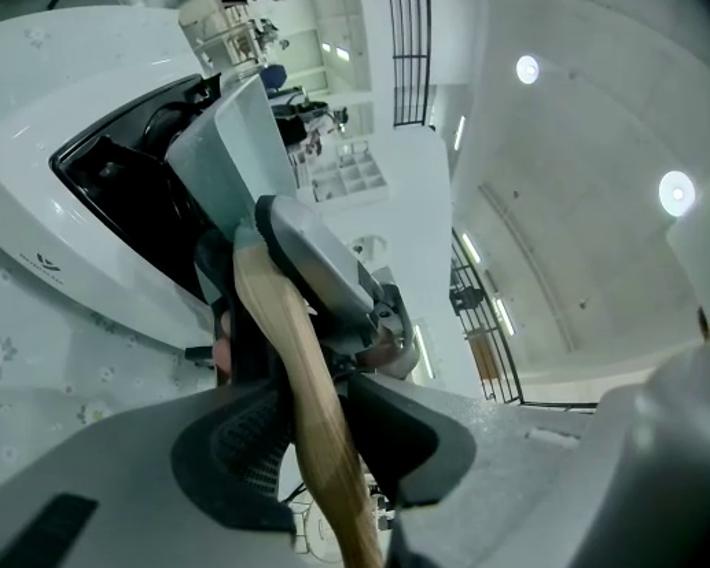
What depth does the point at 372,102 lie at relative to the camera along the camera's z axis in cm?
313.8

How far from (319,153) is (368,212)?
4.194ft

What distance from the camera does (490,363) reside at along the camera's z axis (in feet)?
11.852

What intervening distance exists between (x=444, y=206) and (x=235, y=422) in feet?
10.853

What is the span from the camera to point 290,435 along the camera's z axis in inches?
3.44

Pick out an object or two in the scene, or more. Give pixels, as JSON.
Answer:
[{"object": "pan", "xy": [235, 143]}, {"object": "stove", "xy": [39, 211]}]

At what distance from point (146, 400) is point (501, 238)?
6.089 meters

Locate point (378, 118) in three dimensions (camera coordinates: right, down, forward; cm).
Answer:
(56.3, -324.8, 345.3)

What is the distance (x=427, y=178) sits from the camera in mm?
3020

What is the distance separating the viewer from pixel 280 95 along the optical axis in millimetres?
2202

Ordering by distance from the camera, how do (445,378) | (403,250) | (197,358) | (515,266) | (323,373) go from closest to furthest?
(323,373) → (197,358) → (403,250) → (445,378) → (515,266)

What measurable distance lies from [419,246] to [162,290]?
273.9 centimetres

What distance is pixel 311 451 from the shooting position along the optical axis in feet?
0.256

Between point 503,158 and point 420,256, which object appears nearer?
point 420,256

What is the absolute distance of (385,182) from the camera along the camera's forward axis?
2825mm

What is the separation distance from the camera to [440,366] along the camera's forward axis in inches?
124.50

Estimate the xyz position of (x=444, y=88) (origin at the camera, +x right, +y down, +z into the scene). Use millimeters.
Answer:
(2025, -3974, 3205)

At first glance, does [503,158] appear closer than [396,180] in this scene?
No
